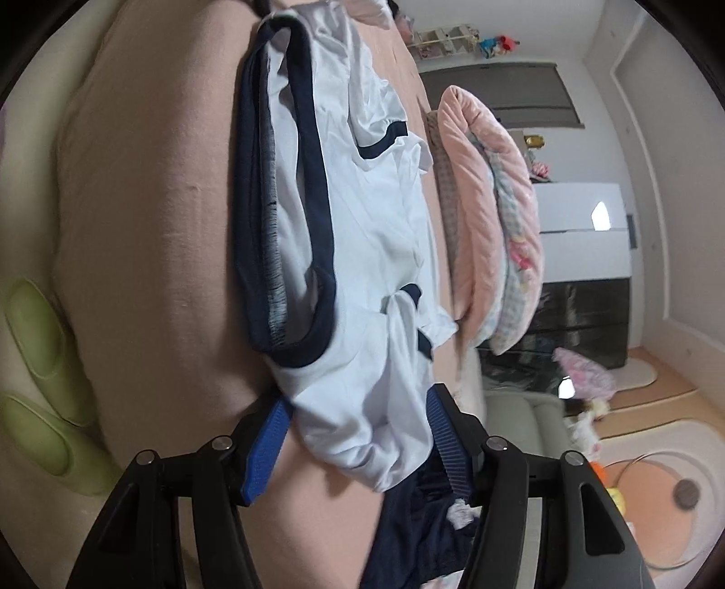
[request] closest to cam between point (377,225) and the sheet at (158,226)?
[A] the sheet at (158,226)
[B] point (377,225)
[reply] [A] the sheet at (158,226)
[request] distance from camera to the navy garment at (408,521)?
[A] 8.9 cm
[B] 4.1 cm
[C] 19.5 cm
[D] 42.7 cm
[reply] [C] 19.5 cm
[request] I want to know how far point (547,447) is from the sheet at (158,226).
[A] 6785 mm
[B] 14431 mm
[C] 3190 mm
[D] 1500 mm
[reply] [D] 1500 mm
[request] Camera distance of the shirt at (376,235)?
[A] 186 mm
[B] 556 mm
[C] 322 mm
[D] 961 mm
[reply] [A] 186 mm
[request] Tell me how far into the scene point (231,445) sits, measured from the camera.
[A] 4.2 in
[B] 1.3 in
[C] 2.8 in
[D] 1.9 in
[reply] [C] 2.8 in
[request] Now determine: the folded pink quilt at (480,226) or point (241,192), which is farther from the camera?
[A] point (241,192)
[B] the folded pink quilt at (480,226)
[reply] [B] the folded pink quilt at (480,226)
